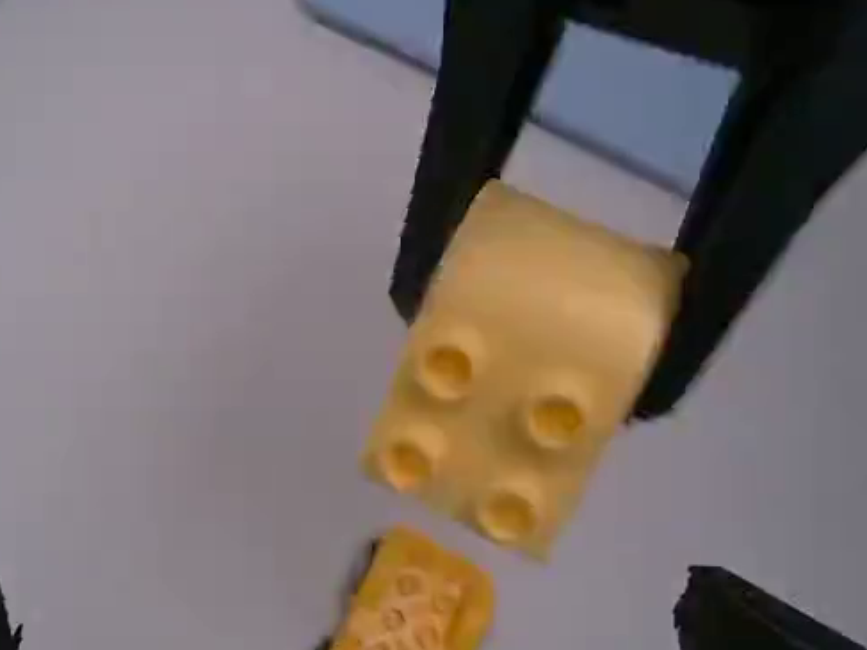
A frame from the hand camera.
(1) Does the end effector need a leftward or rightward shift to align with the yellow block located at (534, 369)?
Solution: The answer is right.
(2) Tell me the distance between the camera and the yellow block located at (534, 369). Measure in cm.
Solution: Looks like 9.4 cm.
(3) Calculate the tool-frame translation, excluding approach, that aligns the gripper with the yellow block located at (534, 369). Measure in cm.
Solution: It's 2.5 cm right and 3.0 cm up.
